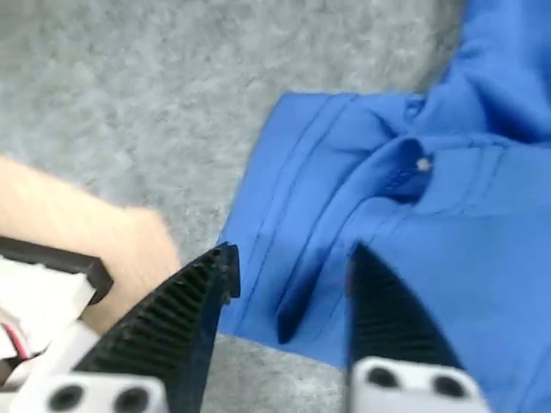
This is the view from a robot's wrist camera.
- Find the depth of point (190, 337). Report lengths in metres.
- around 0.091 m
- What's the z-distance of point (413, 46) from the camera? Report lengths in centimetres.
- around 11.4 cm
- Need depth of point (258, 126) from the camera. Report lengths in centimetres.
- around 12.7 cm
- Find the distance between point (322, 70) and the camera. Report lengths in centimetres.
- around 11.9 cm
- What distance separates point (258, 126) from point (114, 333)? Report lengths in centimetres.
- around 7.4 cm
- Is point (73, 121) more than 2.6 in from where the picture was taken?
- yes
